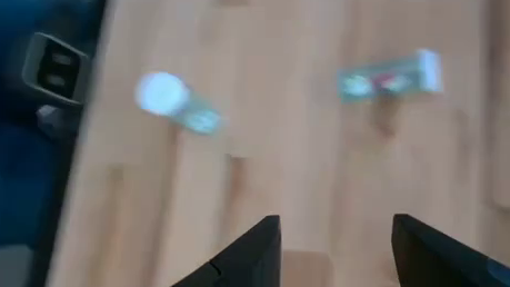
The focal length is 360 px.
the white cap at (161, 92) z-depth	9 inches
